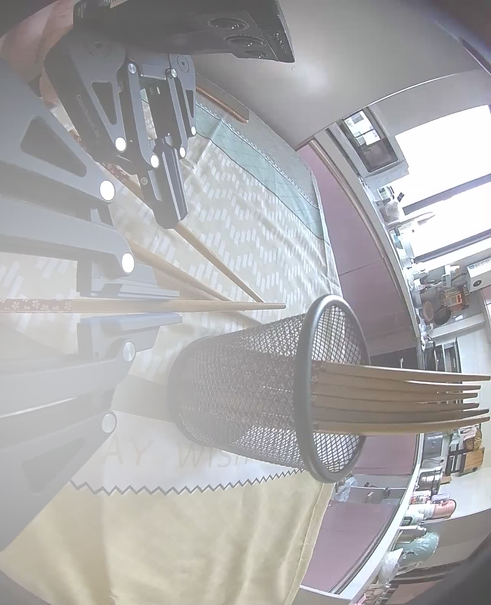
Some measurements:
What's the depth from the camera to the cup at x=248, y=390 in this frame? 9.1 cm
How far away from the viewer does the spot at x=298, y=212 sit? 34.3 cm
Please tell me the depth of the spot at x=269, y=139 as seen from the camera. 38.1 cm
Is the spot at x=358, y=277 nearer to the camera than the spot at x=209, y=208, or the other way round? the spot at x=209, y=208
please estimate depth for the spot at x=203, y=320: 16.8 cm
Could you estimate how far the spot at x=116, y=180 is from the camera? 14.4 cm
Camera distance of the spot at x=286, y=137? 51.9 cm
